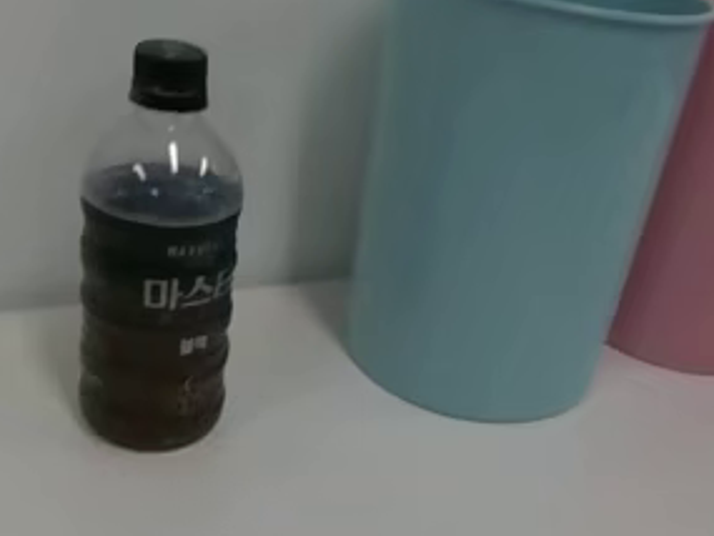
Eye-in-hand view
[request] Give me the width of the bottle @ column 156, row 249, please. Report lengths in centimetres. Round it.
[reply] 7 centimetres
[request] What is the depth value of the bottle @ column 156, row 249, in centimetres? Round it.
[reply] 41 centimetres
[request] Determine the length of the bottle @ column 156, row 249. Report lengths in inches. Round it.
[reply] 7 inches
